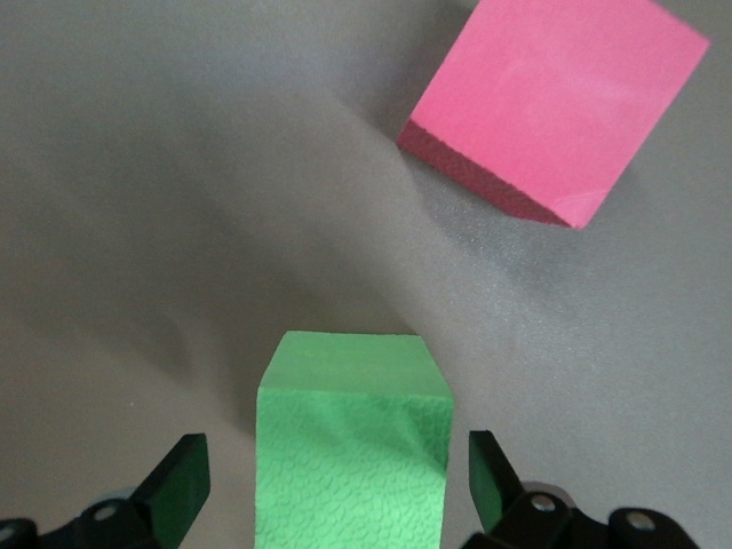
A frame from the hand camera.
depth of the green block at (350,452) ... 0.138 m
gripper lateral delta to the green block at (350,452) ... right by 0.005 m
